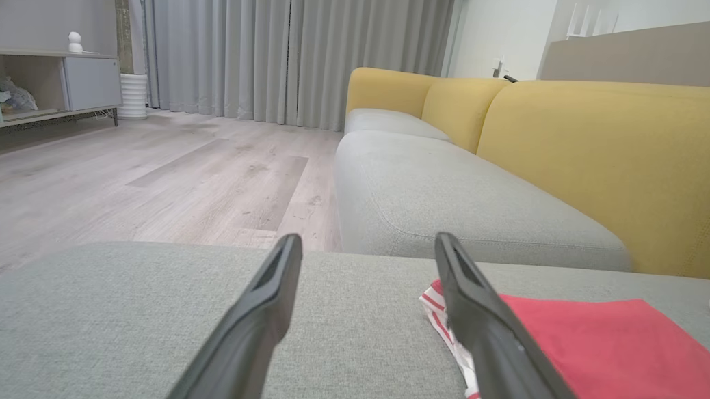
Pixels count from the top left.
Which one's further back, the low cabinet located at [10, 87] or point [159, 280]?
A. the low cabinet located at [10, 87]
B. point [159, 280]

A

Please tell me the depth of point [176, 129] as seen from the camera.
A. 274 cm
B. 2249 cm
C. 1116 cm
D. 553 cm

A

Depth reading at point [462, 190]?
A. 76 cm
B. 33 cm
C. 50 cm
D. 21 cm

A

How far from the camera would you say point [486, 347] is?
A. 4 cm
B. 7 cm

B

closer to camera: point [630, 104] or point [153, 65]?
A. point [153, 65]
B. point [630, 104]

B

